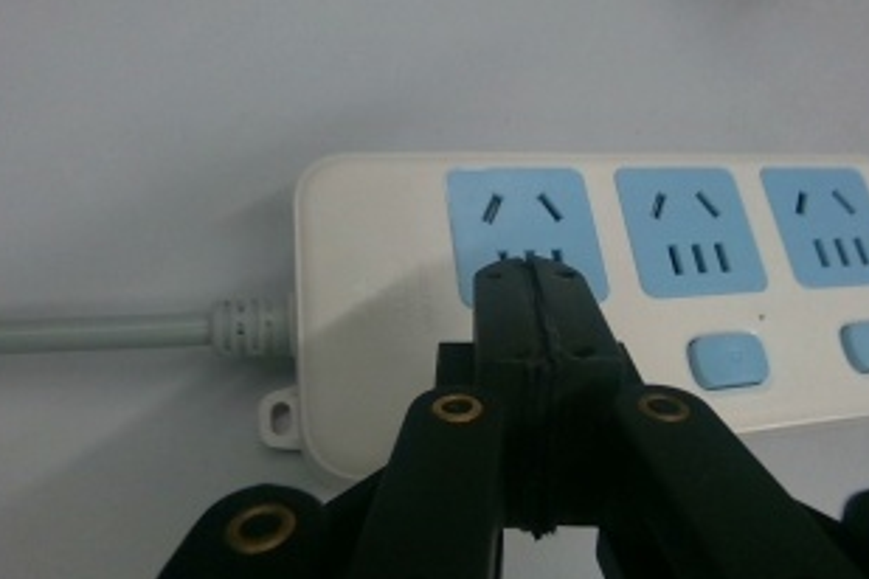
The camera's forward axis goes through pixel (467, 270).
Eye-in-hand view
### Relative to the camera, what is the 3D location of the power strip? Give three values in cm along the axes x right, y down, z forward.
[5.8, 0.7, 14.2]

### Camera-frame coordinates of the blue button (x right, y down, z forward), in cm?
[5.8, 2.0, 13.5]

